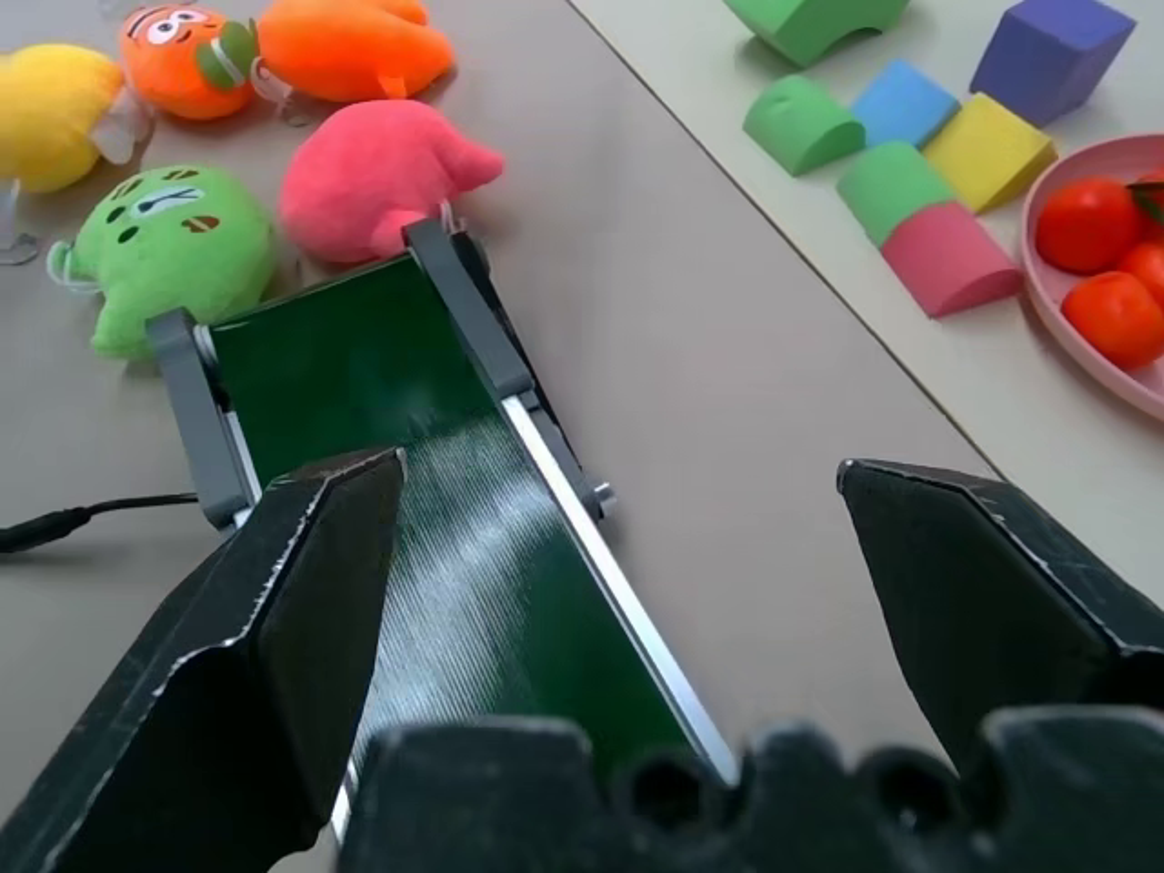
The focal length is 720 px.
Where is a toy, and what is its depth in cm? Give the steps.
Location: (377, 171)
Endpoints: (293, 241), (446, 121)
Size in pixels = √((446 - 293)² + (241 - 121)²) = 194 px
Real size ≈ 9.4 cm
Depth = focal length · real size / size in pixels = 720 · 9.4 / 194 = 34.9 cm
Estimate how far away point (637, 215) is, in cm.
38.2
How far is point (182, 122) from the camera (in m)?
0.42
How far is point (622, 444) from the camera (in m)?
0.31
